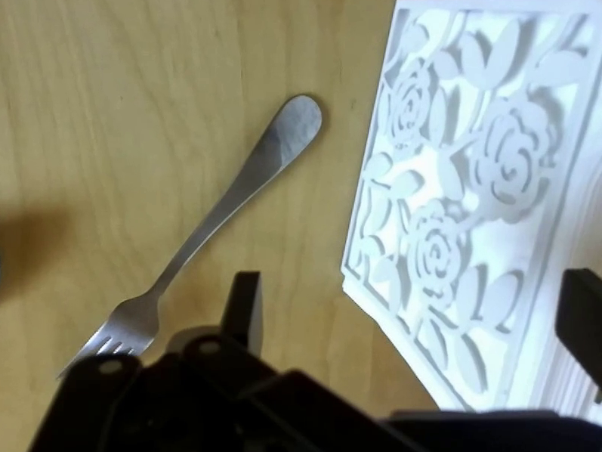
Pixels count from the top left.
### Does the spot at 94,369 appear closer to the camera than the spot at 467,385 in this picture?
yes

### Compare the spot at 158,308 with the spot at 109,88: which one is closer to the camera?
spot at 109,88

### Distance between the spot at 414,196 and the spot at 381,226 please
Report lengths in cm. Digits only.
3.7

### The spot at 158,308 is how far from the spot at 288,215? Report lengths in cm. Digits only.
9.1

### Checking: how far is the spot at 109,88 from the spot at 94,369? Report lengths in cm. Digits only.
19.5

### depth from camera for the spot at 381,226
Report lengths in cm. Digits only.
28.6

